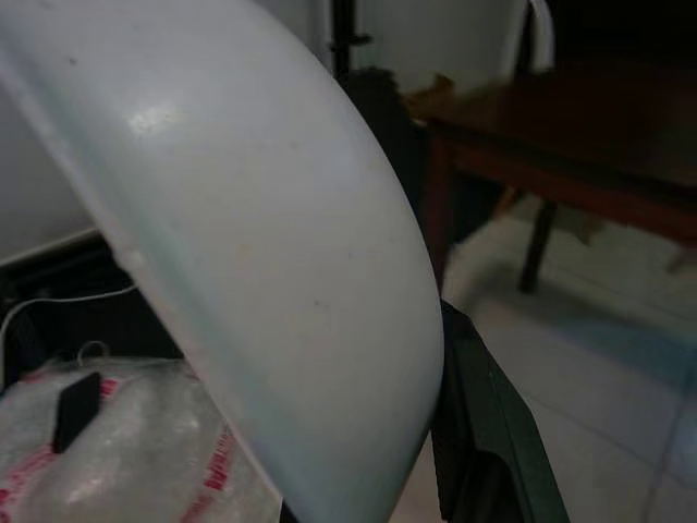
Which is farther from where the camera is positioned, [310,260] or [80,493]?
[80,493]

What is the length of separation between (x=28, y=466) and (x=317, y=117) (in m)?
0.900

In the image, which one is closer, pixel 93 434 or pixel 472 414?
pixel 472 414

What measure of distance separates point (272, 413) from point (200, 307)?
0.69 inches

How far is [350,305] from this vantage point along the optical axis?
2.52 inches

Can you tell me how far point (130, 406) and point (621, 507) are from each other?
928 millimetres

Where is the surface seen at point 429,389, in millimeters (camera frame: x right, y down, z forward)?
(13, 22, 74)

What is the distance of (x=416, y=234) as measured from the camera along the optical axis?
7.7cm

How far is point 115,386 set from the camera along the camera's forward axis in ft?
2.825

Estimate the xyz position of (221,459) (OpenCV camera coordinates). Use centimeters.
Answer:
(-22.7, 36.5, 79.2)

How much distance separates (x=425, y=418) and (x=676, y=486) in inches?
45.04

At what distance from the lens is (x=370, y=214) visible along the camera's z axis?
6.9 centimetres

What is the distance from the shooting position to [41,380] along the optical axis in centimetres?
88.3

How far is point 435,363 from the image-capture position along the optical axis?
0.074 metres

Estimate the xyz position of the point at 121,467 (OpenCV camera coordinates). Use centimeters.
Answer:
(-34.7, 32.6, 67.8)

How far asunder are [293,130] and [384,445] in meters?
0.049

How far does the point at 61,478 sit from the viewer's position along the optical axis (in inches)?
26.21

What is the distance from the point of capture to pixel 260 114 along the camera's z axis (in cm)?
6.4

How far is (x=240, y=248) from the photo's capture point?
2.33 inches

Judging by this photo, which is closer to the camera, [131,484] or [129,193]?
[129,193]

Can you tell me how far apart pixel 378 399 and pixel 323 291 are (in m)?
0.018
